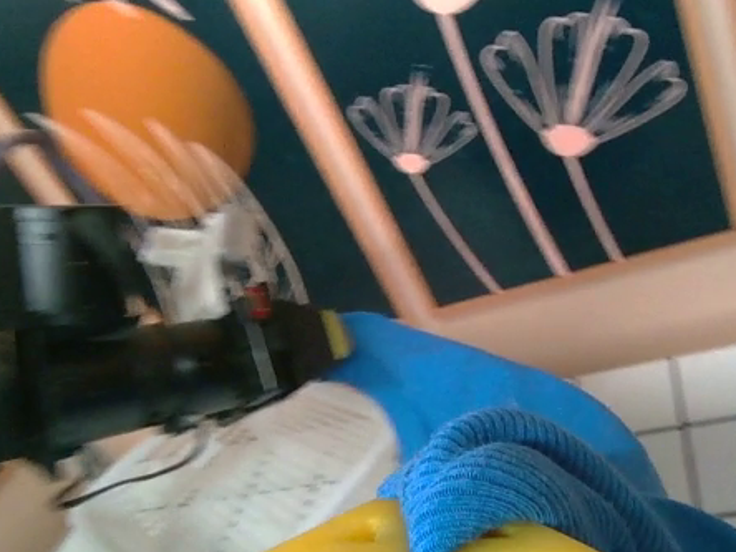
**Question:** Report the depth value at pixel 645,385. Use m.
**Answer:** around 0.628 m

**Question:** What distance separates pixel 164,266 from the camera, in m?
**Answer:** around 0.413 m

**Question:** What's the depth to pixel 319,123, in m?
**Answer:** around 0.642 m

**Question:** Which of these two is further from the camera: pixel 121,166, pixel 397,126?
**Answer:** pixel 121,166

**Question:** How far off is pixel 222,126 from whoever took this picture, in m?
**Answer:** around 0.672 m

**Question:** Is pixel 70,63 less than 0.29 m away from where the picture was taken? Write 1 for yes and 0 for no.
**Answer:** 0

